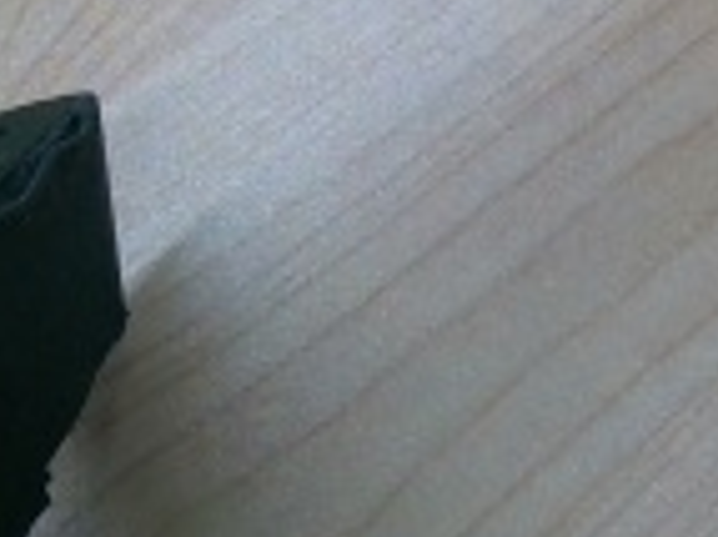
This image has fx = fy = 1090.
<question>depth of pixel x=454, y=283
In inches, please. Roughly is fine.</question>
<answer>4</answer>
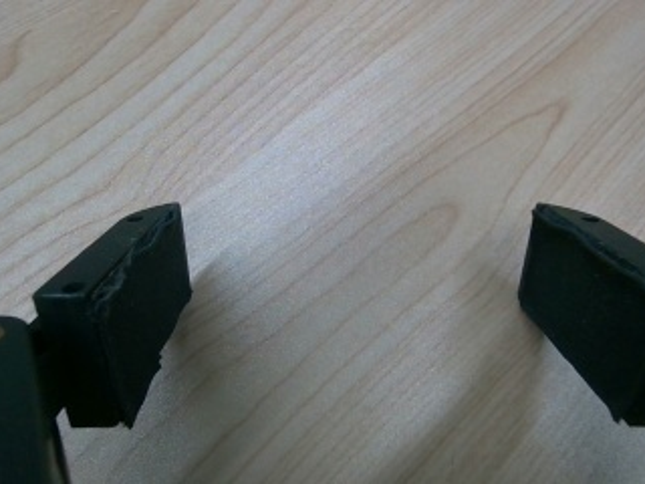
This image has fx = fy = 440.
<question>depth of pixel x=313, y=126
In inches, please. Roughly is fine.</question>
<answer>5</answer>
